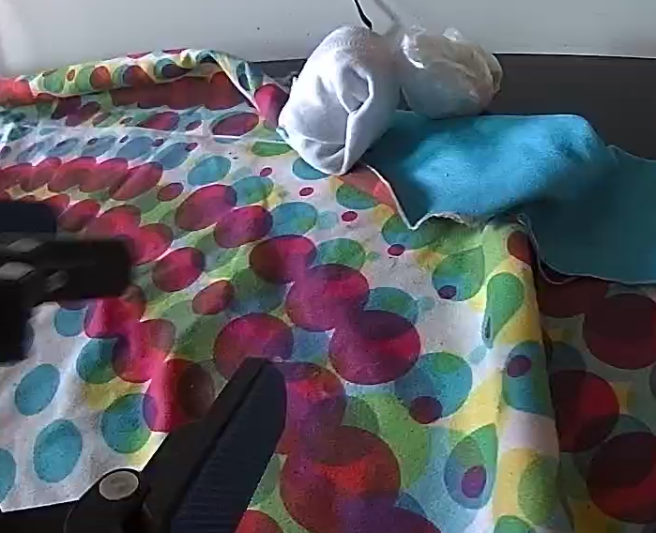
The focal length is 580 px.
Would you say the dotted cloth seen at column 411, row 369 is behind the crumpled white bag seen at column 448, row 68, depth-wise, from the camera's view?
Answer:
no
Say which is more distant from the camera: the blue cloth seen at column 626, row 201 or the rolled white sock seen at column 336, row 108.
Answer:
rolled white sock
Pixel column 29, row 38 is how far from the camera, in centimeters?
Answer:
44.7
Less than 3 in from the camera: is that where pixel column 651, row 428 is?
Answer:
no
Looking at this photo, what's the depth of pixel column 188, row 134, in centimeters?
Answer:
32.9
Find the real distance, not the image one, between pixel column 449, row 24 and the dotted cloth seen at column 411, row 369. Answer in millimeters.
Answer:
242
